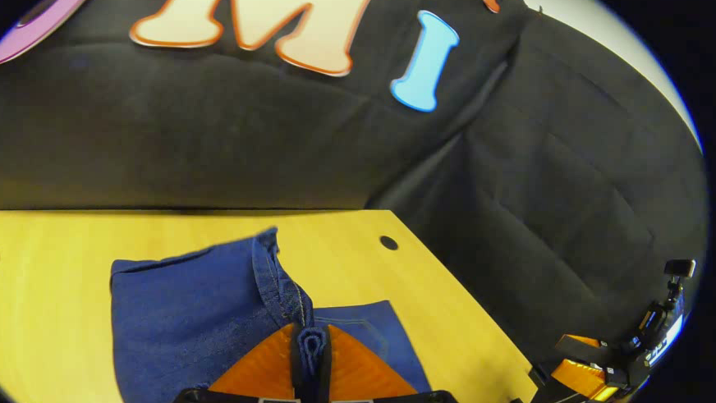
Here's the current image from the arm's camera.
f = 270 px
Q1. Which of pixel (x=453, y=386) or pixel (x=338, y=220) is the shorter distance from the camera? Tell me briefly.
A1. Pixel (x=453, y=386), it seems.

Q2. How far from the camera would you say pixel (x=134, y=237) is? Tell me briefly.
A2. Looks like 294 millimetres.

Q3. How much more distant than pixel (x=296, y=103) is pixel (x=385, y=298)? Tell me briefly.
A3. Around 64 millimetres deeper.

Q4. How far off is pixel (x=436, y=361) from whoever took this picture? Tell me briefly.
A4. Roughly 356 millimetres from the viewpoint.

